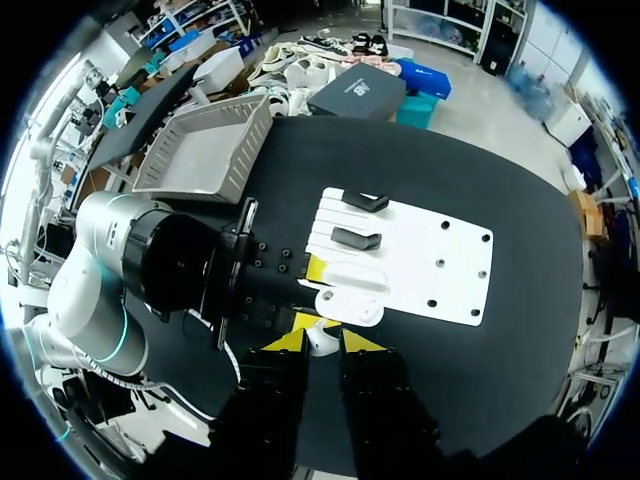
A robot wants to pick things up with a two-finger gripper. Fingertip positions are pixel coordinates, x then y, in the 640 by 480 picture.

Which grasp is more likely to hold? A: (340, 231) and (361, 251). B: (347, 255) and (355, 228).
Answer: B

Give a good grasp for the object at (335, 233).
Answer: [[352, 256], [359, 229]]

